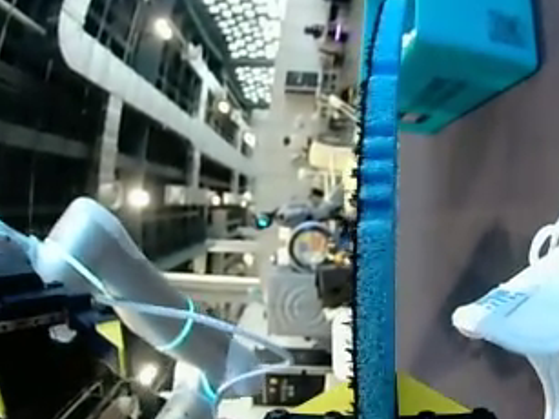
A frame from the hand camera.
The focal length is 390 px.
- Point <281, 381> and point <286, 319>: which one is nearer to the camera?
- The closer one is point <286, 319>.
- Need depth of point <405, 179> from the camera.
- It's 0.8 m away.
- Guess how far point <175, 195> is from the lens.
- Roughly 7.5 m.
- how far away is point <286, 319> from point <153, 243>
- About 4.9 m.
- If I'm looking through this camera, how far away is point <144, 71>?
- The depth is 6.6 m.
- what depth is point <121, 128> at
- I'd say 6.5 m.
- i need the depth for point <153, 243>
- It's about 7.4 m away.
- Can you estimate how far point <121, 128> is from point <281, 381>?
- ~5.0 m
